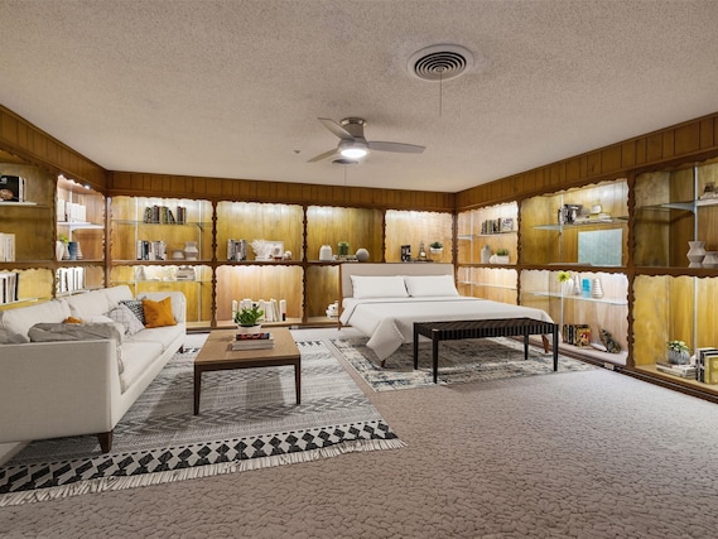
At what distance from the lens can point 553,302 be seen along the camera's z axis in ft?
19.9

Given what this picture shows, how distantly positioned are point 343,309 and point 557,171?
368 cm

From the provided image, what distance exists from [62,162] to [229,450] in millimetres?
4209

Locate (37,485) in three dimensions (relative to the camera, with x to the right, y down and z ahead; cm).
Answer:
(-176, 118, 223)

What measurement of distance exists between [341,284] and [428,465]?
4413mm

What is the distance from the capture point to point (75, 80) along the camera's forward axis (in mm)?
3097

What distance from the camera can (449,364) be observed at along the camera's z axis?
4699 mm

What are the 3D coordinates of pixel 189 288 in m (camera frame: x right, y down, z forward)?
(-2.88, 0.32, 6.90)

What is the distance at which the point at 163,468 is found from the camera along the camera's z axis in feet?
7.84

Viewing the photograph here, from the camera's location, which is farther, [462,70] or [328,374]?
[328,374]

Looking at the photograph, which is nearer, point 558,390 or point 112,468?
point 112,468

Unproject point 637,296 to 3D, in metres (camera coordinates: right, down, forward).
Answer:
(3.11, 0.29, 4.48)

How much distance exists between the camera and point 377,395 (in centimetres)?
363

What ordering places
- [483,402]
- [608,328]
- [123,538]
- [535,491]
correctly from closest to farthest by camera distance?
[123,538] < [535,491] < [483,402] < [608,328]

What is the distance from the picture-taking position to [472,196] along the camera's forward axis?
7.51 meters

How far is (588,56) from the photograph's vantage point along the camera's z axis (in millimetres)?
2654

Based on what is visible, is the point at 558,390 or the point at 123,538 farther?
the point at 558,390

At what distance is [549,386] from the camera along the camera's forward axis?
392 centimetres

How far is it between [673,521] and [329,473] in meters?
1.72

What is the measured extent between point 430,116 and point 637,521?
3.32 m

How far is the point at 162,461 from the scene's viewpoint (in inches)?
97.4

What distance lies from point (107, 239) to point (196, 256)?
4.22 feet

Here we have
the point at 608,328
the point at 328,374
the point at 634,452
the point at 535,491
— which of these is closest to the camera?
the point at 535,491
